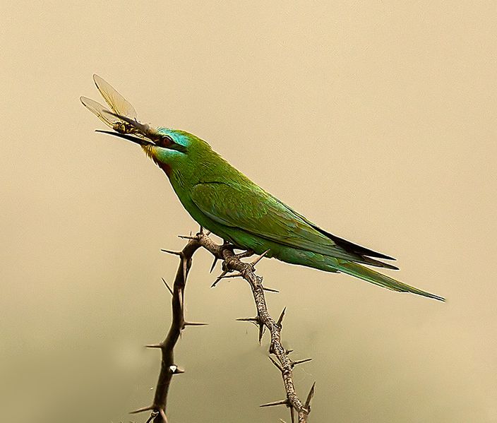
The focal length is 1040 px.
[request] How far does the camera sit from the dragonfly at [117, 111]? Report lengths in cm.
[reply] 71.9
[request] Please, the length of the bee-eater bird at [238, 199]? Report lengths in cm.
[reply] 28.5
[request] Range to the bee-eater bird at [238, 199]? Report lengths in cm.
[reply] 71.4
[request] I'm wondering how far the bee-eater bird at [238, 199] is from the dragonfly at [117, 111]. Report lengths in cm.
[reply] 10.4
